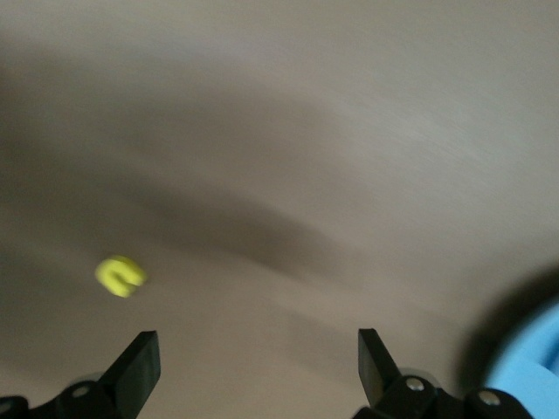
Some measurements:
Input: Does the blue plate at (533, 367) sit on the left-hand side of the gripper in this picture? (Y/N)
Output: N
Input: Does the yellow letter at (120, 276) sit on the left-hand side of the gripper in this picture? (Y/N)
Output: Y
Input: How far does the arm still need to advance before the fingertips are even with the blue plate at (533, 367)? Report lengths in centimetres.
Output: 5.3
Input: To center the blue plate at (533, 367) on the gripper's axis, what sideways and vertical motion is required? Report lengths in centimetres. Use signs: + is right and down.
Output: [18.0, 5.2]
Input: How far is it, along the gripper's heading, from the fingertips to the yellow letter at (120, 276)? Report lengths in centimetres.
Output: 6.9
